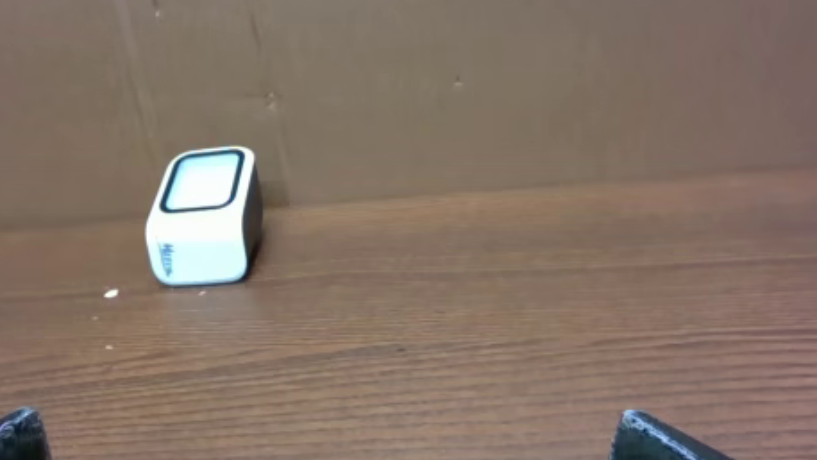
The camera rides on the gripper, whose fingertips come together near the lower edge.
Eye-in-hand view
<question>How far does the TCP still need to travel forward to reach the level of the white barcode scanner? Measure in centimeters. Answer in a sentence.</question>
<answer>It's 38.7 cm.</answer>
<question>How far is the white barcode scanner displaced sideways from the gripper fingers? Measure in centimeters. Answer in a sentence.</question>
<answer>It comes to 10.5 cm left.</answer>
